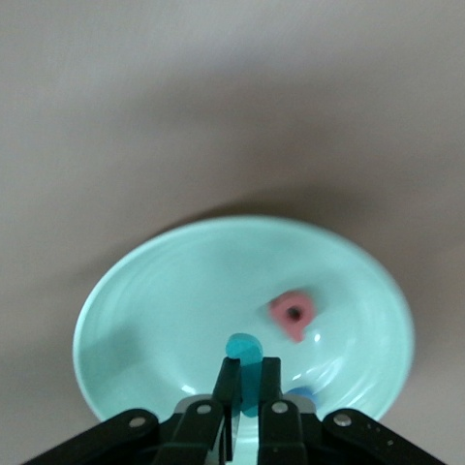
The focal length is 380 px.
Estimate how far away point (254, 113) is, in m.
0.19
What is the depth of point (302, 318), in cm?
22.8
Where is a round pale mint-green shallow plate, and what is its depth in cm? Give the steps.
Pixel: (158, 320)
Edge pixels: (78, 319), (409, 316)
Size in pixels = √((409 − 78)² + (319 − 316)²) = 331 px
Actual size ≈ 18.1 cm
Distance = focal length × actual size ÷ size in pixels = 380 × 18.1 ÷ 331 = 20.8 cm
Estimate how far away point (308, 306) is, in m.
0.23
